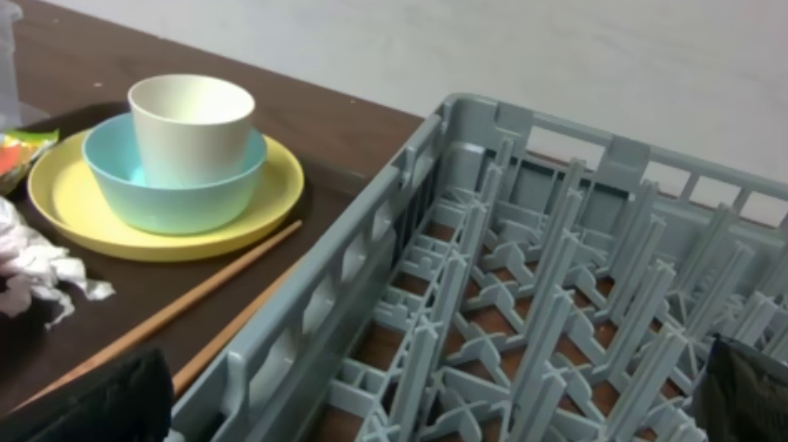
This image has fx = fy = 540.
Operator: The chopstick at pixel (x=148, y=328), the light blue bowl at pixel (x=185, y=210): which is nearer to the fingertips? Answer in a sentence.
Robot: Of the chopstick at pixel (x=148, y=328) and the light blue bowl at pixel (x=185, y=210), the one with less distance to the fingertips is the chopstick.
Operator: Quick sanity check: is the small white cup at pixel (x=192, y=137) closer than 600 mm to the end effector tips? (yes/no)
Robot: yes
